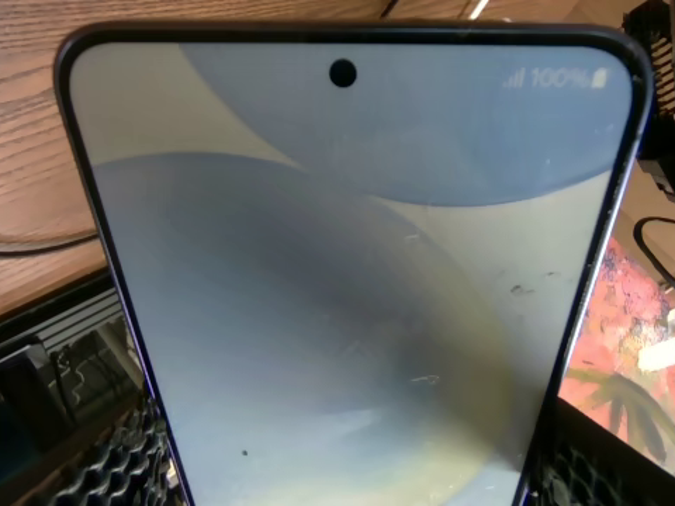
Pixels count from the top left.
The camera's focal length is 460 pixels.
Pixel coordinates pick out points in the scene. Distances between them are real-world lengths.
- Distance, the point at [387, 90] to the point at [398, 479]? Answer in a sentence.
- Going straight from the point at [387, 90] to the point at [398, 479] covers 8.0 centimeters.
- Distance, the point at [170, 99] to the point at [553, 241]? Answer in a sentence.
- Going straight from the point at [170, 99] to the point at [553, 241] covers 6.0 centimeters.
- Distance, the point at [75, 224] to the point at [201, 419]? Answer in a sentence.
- Going straight from the point at [75, 224] to the point at [201, 419] covers 25.6 centimeters.
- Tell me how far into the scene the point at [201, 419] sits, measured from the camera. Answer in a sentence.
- From the lens, the point at [201, 419] is about 9.1 centimeters away.
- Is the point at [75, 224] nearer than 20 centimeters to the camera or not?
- nope
